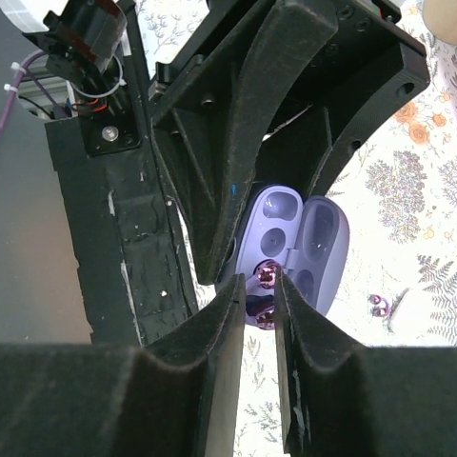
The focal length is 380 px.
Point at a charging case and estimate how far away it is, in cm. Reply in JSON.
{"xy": [297, 233], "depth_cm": 17.1}
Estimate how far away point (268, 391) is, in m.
0.462
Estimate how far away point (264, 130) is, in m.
0.141
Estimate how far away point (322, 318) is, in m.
0.097
